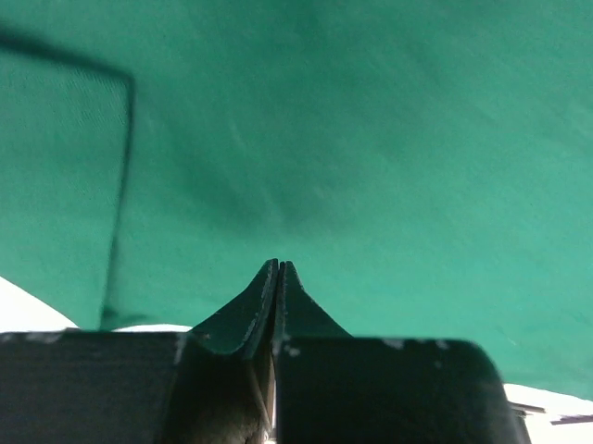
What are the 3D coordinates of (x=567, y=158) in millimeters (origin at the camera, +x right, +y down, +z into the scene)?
(91, -23, 120)

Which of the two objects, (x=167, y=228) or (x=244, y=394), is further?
(x=167, y=228)

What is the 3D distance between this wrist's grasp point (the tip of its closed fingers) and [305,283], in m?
0.057

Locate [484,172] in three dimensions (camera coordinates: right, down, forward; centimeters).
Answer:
(6.6, -1.9, 12.5)

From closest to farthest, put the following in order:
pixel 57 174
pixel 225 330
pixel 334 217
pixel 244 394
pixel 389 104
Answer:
1. pixel 244 394
2. pixel 225 330
3. pixel 389 104
4. pixel 57 174
5. pixel 334 217

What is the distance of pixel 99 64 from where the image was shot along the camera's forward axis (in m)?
0.091

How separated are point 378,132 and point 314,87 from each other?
1.01 inches

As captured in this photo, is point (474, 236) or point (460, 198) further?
point (474, 236)

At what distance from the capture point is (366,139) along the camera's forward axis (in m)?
0.113

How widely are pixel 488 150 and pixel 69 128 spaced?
130mm

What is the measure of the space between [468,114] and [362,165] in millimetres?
35

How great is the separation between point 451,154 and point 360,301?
0.127 metres

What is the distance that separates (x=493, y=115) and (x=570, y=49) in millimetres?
22

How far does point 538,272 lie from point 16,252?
0.832 feet

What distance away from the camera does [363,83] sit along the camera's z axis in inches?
3.80

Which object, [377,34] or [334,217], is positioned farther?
[334,217]

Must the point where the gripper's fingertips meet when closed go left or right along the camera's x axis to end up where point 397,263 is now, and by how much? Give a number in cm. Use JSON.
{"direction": "right", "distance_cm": 5.6}

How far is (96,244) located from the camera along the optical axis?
0.160 meters

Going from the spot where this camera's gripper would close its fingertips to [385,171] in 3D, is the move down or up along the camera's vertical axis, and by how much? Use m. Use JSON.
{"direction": "up", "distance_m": 0.036}

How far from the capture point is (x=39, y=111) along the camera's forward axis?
0.102 metres

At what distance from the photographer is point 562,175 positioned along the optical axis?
0.127 m

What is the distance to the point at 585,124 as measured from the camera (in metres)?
0.108

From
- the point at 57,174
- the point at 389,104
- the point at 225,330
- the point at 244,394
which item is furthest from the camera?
the point at 57,174

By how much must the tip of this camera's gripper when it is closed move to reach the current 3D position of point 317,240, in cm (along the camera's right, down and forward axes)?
(1.5, -1.0, 1.6)

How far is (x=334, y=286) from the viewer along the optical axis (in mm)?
206

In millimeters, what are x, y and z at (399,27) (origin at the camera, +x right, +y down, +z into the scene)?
(24, -46, 84)

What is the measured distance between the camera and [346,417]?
29 mm
